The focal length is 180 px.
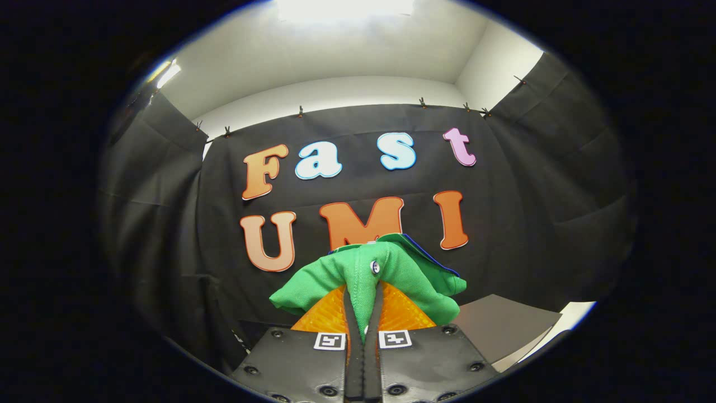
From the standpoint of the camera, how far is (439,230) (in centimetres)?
79.0

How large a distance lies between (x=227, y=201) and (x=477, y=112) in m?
1.879

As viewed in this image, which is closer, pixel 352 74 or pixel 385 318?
pixel 385 318

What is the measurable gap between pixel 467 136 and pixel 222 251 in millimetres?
1658

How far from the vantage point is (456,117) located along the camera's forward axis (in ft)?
3.259

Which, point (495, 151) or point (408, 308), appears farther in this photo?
point (495, 151)

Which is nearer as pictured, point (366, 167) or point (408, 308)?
point (408, 308)

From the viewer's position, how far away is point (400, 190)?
0.830m

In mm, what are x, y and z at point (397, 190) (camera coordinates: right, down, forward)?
(162, -74, 829)

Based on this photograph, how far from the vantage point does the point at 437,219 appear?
80.4 centimetres

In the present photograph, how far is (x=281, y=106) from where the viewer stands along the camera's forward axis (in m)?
1.685

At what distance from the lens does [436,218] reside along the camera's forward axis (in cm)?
80.5

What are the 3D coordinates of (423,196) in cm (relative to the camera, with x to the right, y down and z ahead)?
(28.5, -4.2, 82.6)

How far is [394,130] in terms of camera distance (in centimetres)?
93.4

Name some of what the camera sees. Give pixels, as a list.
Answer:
- white button (375,267)

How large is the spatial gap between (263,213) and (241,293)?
1.808ft

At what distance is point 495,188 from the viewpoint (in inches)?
33.55

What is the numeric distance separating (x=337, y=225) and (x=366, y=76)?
2450mm
